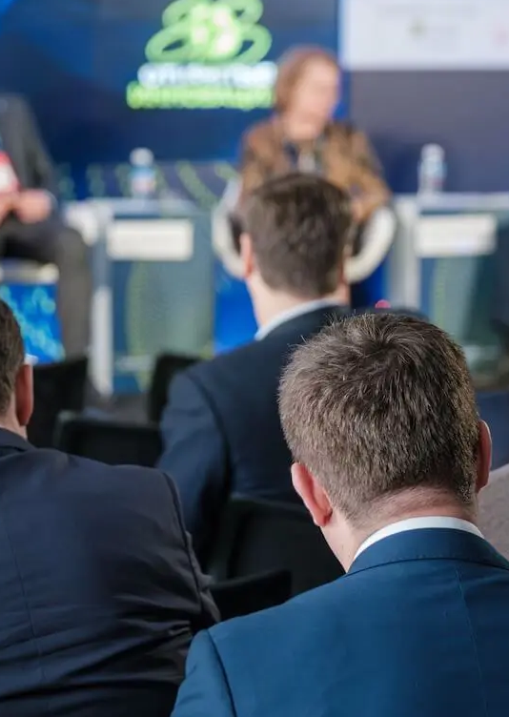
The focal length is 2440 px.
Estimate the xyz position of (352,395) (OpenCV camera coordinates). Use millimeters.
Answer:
(96, 36, 2383)

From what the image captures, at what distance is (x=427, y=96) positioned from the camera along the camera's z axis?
1314cm

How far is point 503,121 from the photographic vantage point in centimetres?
1335

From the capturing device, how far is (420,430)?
2333mm

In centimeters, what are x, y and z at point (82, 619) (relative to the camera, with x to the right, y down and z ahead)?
(-22, 33, 312)

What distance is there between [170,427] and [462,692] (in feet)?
10.1

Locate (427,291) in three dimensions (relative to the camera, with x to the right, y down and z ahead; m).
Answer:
(0.87, -0.34, 12.23)

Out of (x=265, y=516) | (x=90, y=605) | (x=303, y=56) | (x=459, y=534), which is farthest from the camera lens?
(x=303, y=56)

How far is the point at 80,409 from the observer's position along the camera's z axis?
6941 mm

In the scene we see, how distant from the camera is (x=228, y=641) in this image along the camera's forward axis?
216 cm

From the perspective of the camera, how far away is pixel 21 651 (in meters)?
3.08

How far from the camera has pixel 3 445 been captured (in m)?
3.56

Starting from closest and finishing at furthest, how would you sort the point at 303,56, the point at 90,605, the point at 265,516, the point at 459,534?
the point at 459,534 < the point at 90,605 < the point at 265,516 < the point at 303,56

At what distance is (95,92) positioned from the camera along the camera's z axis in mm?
12720

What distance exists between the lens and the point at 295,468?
251cm

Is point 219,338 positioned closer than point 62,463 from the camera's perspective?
No

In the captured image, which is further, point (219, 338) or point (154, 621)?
point (219, 338)

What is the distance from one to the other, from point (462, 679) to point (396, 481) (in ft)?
0.97

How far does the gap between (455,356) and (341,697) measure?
520 millimetres

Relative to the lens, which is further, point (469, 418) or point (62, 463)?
point (62, 463)

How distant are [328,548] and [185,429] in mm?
729

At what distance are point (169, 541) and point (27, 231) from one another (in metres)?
7.90

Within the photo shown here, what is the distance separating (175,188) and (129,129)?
415mm
